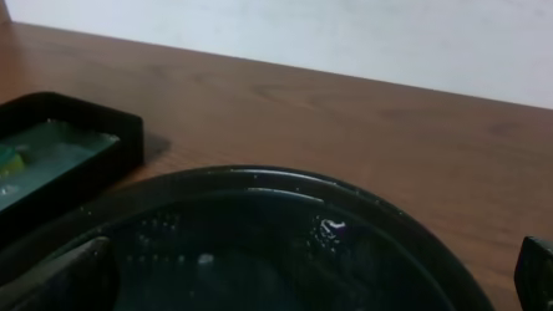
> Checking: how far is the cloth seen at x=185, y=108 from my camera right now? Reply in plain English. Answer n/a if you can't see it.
n/a
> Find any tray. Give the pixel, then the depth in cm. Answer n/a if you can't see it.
x=290, y=195, 37.1 cm
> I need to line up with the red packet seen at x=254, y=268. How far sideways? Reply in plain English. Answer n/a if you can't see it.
n/a
